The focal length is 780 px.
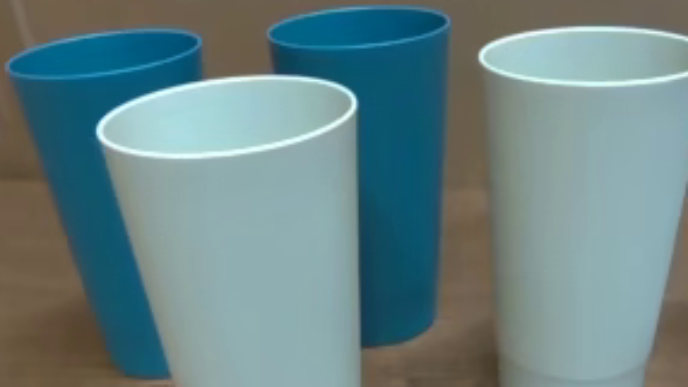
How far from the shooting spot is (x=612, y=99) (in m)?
0.276

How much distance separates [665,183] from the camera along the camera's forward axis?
0.977ft

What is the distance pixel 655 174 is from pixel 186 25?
0.437 m

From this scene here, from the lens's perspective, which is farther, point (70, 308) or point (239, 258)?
point (70, 308)

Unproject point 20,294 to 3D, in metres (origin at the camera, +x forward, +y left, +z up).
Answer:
(0.527, 0.216, -0.068)

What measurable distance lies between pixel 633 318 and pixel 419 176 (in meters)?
0.126

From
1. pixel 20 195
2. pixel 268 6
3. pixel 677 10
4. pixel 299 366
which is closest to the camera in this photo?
pixel 299 366

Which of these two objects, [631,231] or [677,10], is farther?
[677,10]

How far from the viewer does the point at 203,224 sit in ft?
0.818

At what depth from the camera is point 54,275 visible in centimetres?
54.9

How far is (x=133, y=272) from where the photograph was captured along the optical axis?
391 mm

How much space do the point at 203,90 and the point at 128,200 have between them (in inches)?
2.81

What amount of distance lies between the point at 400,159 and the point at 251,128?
9.0cm

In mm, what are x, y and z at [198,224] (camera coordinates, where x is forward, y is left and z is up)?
(250, 46, -10)

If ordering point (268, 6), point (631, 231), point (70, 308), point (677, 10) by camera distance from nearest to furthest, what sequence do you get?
point (631, 231) → point (70, 308) → point (677, 10) → point (268, 6)

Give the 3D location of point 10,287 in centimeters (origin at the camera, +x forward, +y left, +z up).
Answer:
(53.6, 22.6, -6.5)

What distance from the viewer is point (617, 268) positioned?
1.020 ft

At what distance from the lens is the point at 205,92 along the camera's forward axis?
31.6 centimetres

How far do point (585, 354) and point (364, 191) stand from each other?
0.431 feet

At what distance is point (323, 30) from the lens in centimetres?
42.7

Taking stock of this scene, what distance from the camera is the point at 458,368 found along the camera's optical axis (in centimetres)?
40.4

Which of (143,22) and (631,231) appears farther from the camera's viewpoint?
(143,22)
